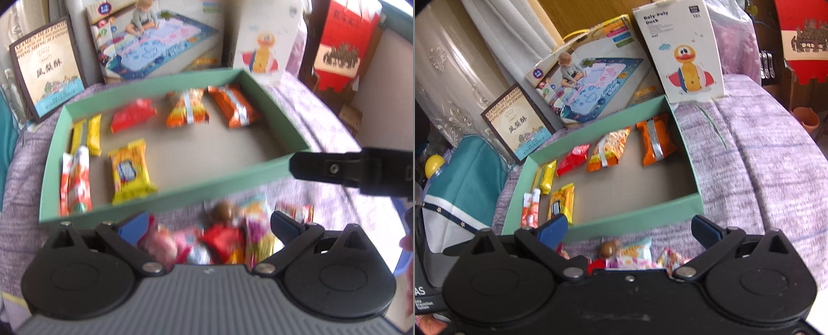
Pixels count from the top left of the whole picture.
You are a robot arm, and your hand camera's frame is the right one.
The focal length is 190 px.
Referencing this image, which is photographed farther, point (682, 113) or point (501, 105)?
point (501, 105)

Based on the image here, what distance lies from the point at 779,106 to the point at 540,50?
606 millimetres

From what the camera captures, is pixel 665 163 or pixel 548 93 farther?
pixel 548 93

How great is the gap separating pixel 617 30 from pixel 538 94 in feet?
0.97

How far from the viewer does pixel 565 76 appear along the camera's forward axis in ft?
1.42

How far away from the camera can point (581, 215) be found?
332mm

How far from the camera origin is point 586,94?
0.47 meters

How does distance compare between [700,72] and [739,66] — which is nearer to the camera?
[700,72]

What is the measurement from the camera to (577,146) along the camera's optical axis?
42.0cm

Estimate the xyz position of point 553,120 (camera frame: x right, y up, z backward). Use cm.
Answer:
(-24.1, 15.8, -56.6)

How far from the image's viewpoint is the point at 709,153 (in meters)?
0.30

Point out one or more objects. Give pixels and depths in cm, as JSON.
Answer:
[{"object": "orange-patterned packet", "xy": [609, 151], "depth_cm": 33.8}, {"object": "yellow packet", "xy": [548, 176], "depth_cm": 42.9}, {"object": "framed box", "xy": [518, 124], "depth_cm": 52.2}, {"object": "white box", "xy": [683, 49], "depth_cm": 31.2}, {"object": "orange packet", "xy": [656, 142], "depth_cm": 33.2}, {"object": "red-and-white packet", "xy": [533, 207], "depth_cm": 37.2}]

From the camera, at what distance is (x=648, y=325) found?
0.04 meters

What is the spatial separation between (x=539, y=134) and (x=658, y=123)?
400 millimetres

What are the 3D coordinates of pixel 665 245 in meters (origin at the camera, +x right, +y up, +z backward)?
(0.049, -0.102, -0.243)

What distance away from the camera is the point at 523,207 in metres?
0.39

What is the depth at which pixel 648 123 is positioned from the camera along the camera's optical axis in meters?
0.38

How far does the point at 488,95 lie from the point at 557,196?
0.46 m
